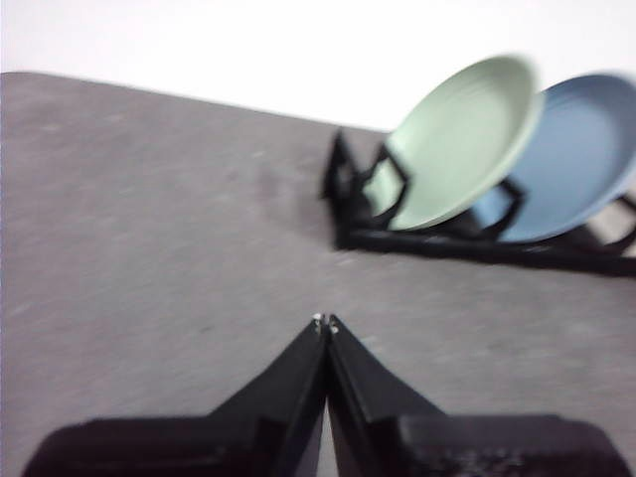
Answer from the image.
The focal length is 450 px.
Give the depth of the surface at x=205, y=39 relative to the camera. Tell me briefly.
Around 65.7cm.

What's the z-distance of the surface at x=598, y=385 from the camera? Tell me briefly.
33.4cm, roughly.

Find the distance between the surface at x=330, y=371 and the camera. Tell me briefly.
It's about 10.9cm away.

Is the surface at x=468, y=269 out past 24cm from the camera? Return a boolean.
true

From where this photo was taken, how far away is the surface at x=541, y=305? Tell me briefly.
Roughly 41.1cm from the viewpoint.

